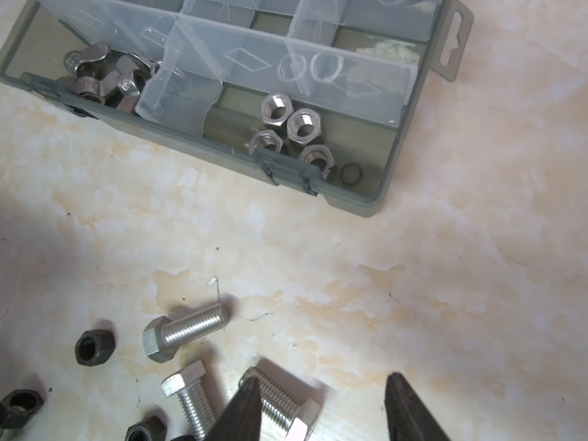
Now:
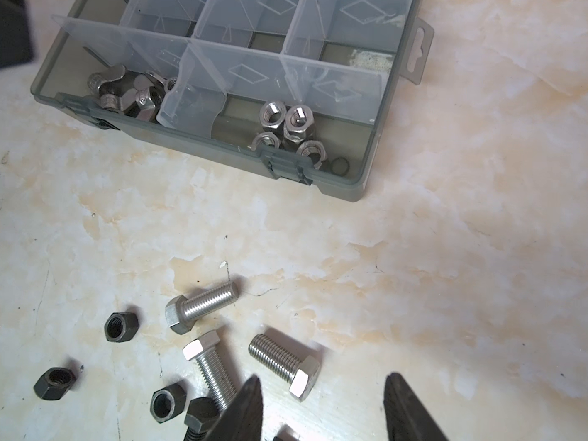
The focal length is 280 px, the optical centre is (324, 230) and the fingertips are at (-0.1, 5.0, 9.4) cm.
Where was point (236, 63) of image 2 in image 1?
[233, 46]
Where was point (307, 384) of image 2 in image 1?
[306, 436]
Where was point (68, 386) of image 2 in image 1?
[33, 411]
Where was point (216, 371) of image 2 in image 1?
[201, 409]
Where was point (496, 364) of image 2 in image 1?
[529, 420]
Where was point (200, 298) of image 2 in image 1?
[184, 321]
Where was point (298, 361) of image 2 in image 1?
[296, 404]
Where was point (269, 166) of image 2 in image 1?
[269, 173]
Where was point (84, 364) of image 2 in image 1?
[52, 386]
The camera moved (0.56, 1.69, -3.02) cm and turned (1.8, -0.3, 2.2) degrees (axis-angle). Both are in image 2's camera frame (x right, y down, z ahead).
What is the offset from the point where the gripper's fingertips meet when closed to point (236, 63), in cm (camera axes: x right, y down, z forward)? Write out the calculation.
Same point in image 1: (233, 46)
Lens distortion: small
Without the rotation = (233, 46) rotated by (-1.8, 0.3, -2.2) degrees = (230, 62)
Parallax in x = 230 - 236 = -6 px, too small to triangulate
Estimated depth ≈ 20.8 cm
Right of the camera ≈ -6.5 cm
Down from the camera ≈ -11.6 cm
Offset = (right, down, depth) - fingertips = (-6.5, -11.6, 20.8) - (-0.1, 5.0, 9.4) = (-6.4, -16.6, 11.4) cm
Between the fingers? no
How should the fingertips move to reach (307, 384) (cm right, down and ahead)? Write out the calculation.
Same point in image 1: (306, 436)
Lens distortion: small
Without the rotation = (306, 436) rotated by (-1.8, 0.3, -2.2) degrees = (315, 450)
Parallax in y = 450 - 384 = 66 px
Pixels from centre = 450 - 230 = 220 px
Depth = (focal length · move down - pixels from centre · move ahead) / parallax = (280 · 1.69 - 220 · (-3.02)) / 66 = (473.2 - (-664.4)) / 66 = 1137.6 / 66 = 17.2 cm
Right of the camera ≈ -1.0 cm
Down from the camera ≈ 8.8 cm
Offset = (right, down, depth) - fingertips = (-1.0, 8.8, 17.2) - (-0.1, 5.0, 9.4) = (-0.9, 3.8, 7.8) cm
Between the fingers? no
